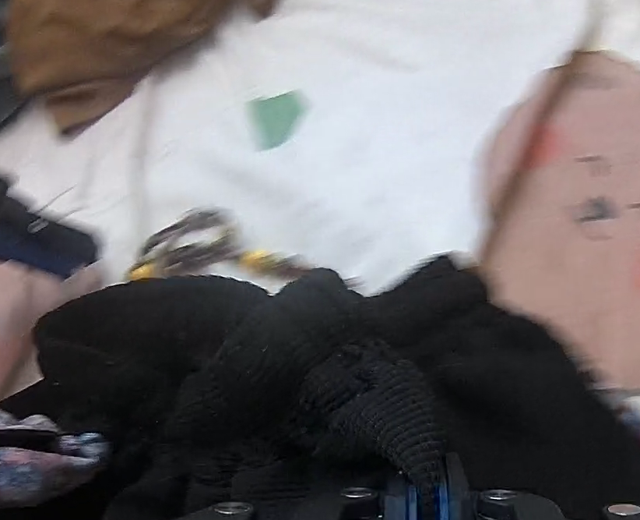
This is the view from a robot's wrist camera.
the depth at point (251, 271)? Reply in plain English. Its depth is about 0.310 metres.
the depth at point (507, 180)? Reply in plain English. Its depth is about 0.306 metres.
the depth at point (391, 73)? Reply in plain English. Its depth is about 0.378 metres.
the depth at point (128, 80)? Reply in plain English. Its depth is about 0.440 metres.
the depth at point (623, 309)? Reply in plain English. Its depth is about 0.250 metres.
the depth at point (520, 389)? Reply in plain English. Its depth is about 0.196 metres.
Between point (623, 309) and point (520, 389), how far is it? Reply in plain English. It comes to 0.093 metres.
